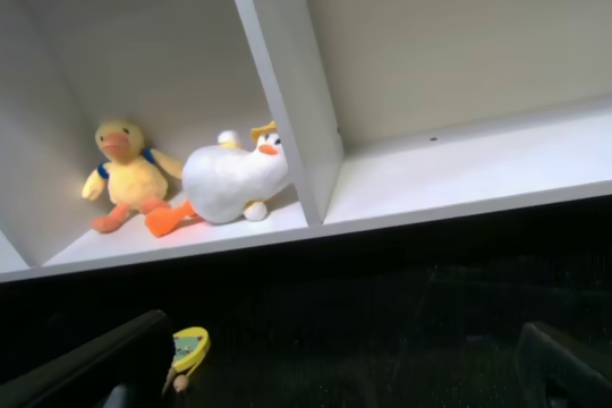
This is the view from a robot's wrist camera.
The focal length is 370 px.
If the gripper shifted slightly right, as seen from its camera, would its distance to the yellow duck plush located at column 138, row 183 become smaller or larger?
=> Larger.
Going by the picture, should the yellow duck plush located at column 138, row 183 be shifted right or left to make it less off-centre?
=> Right.
